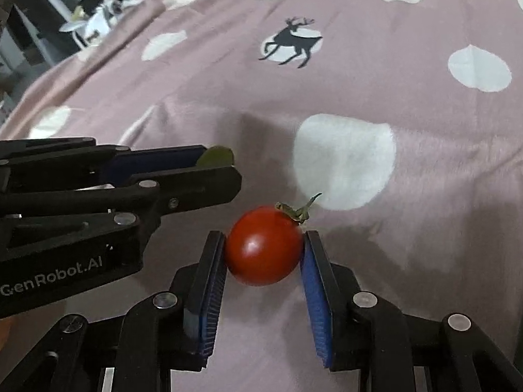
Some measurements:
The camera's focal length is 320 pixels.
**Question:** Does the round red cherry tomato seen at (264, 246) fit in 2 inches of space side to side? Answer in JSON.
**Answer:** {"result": true}

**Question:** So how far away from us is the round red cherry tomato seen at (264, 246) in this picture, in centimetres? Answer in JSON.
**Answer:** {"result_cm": 10.3}

